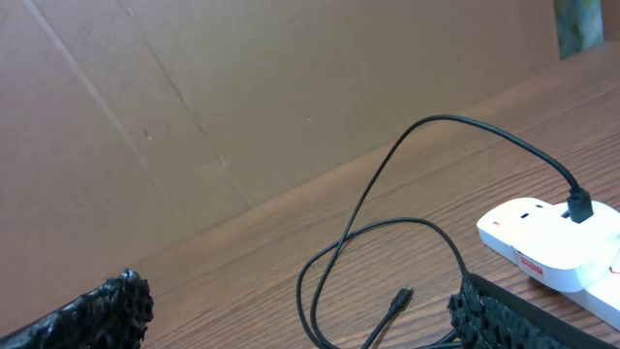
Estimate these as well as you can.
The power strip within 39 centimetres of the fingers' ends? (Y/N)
Y
